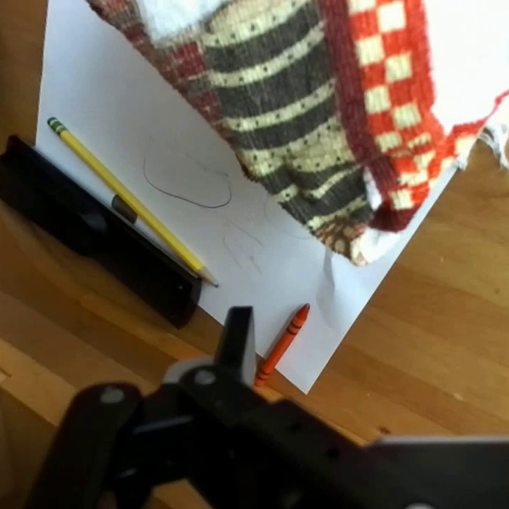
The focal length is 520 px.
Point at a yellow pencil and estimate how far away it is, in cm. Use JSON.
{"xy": [133, 201], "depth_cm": 37.9}
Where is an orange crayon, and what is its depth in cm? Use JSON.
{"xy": [283, 343], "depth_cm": 35.2}
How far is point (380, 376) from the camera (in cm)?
32.9
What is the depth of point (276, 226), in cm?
32.2
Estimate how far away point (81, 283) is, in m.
0.434
